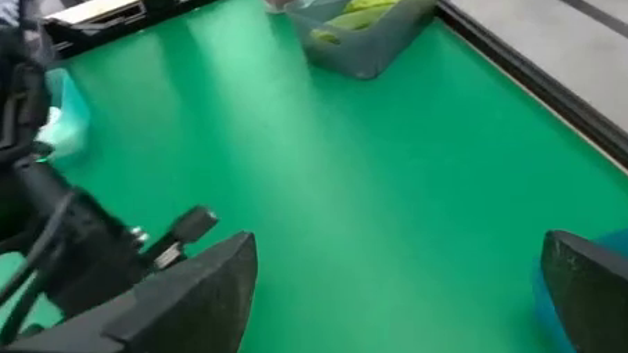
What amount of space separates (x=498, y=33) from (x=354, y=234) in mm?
1804

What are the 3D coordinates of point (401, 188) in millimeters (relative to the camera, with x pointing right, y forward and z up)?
(93, 471, -13)

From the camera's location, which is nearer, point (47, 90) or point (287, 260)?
point (47, 90)

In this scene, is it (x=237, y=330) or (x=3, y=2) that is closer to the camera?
(x=237, y=330)

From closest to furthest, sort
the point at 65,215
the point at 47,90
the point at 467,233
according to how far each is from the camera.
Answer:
the point at 65,215, the point at 47,90, the point at 467,233

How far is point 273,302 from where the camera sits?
0.422m

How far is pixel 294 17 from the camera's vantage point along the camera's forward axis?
1.968 feet

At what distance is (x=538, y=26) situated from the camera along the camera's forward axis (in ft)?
6.245

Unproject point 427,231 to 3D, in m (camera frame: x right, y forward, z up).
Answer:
(0.111, 0.432, -0.054)

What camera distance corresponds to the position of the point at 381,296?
40.2 centimetres

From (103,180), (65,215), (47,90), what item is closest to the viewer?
(65,215)

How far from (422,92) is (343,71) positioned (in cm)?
11.2

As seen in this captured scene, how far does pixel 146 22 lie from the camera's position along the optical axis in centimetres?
79.9

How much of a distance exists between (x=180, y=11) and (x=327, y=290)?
1.974 feet

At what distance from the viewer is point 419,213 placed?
1.465ft

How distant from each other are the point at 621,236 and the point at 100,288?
0.379 metres

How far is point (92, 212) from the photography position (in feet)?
1.071

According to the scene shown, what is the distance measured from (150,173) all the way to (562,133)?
480 mm

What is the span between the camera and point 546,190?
1.413 feet

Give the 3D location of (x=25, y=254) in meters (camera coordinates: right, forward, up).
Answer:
(-0.184, 0.305, -0.050)

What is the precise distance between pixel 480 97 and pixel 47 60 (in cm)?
62.4

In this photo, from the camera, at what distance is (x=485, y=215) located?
428 mm

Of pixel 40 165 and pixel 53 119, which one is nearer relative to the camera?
pixel 40 165
